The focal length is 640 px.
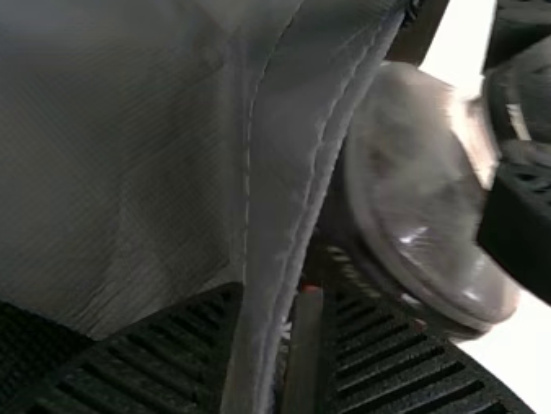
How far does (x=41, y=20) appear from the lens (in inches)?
8.98

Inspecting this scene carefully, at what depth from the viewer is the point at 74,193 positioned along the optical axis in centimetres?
22.2

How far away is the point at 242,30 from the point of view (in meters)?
0.24

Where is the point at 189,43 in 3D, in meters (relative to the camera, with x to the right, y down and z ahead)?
(-0.031, -0.061, 0.244)

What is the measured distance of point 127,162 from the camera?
0.23m

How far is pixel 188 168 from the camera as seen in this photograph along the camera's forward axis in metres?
0.23

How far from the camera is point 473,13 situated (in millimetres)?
440

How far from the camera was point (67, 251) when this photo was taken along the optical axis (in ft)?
0.70

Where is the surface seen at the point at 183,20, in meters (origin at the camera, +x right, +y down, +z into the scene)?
(-0.034, -0.069, 0.245)

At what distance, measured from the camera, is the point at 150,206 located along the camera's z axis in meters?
0.23

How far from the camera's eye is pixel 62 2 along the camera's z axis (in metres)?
0.23
